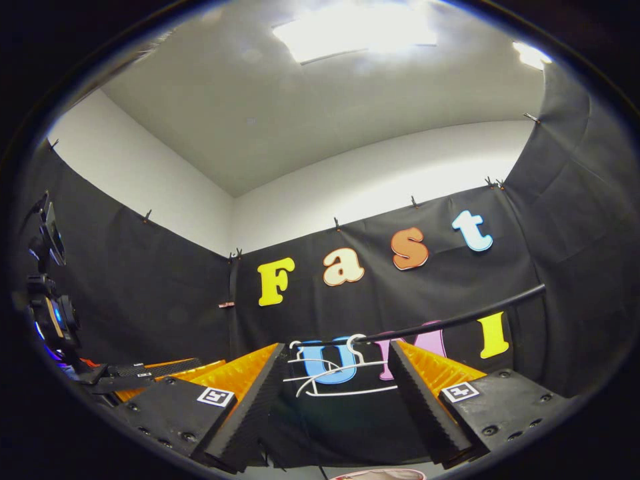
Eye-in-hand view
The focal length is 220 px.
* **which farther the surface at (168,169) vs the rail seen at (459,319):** surface at (168,169)
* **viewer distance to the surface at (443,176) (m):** 1.70
